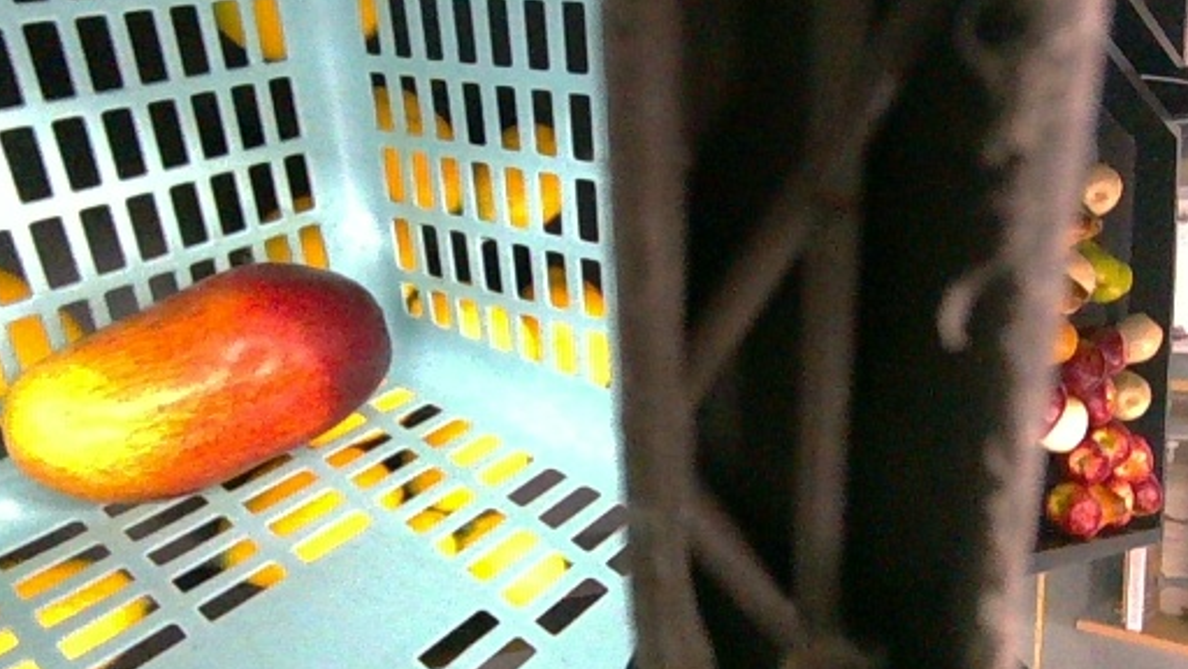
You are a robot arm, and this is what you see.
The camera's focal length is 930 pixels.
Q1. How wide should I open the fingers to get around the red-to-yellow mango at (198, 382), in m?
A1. ~0.054 metres

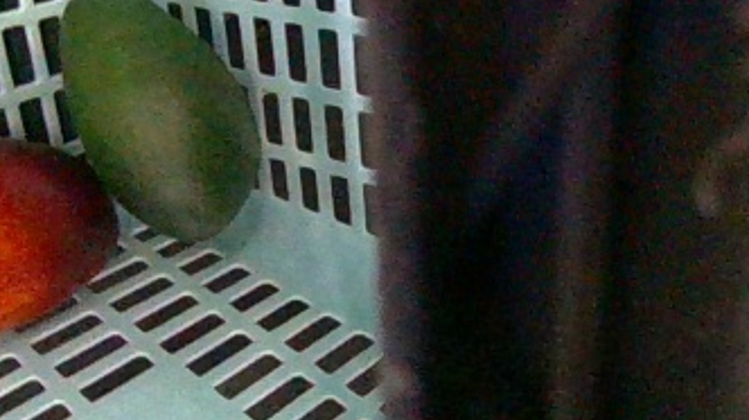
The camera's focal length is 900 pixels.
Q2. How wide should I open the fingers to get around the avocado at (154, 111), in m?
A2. ~0.056 metres

